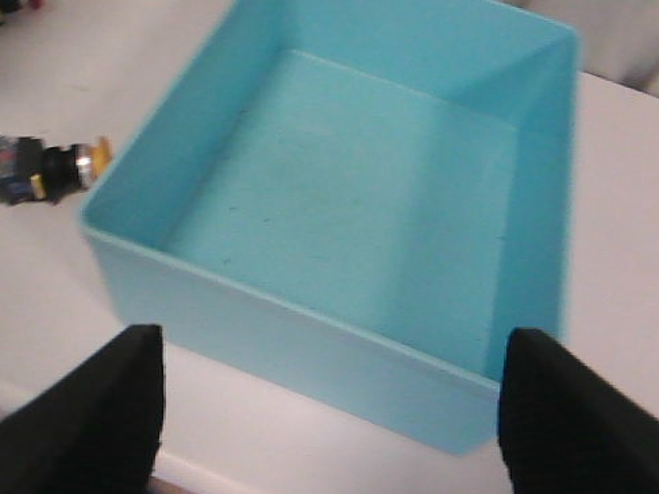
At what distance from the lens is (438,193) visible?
0.50m

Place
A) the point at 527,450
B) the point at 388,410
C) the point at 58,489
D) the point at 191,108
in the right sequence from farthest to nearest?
the point at 191,108, the point at 388,410, the point at 527,450, the point at 58,489

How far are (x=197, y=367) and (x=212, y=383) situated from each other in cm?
1.3

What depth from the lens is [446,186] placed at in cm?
50.6

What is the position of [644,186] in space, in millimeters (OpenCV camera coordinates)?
(261, -50, 550)

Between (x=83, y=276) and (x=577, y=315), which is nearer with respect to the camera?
(x=83, y=276)

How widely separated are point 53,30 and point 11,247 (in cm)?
21.4

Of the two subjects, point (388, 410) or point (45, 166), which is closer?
point (388, 410)

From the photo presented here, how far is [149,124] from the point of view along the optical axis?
1.158 feet

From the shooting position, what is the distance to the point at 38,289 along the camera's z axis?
1.314 feet

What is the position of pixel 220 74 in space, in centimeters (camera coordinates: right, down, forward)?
(-7.2, -11.5, 43.8)

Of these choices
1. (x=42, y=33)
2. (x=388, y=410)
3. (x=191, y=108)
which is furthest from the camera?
(x=42, y=33)

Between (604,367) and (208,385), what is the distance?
0.26 meters

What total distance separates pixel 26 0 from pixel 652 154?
1.755ft

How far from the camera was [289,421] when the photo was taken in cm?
38.7

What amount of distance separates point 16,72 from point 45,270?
0.18 meters

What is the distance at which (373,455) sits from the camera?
0.39 m

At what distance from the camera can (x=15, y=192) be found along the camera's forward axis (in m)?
0.42

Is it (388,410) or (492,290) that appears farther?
(492,290)

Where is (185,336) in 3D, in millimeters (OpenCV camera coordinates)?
(-82, 51, 382)

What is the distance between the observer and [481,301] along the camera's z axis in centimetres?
45.3

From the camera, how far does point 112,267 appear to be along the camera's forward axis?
0.33m

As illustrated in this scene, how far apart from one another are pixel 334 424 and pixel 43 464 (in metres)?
0.33
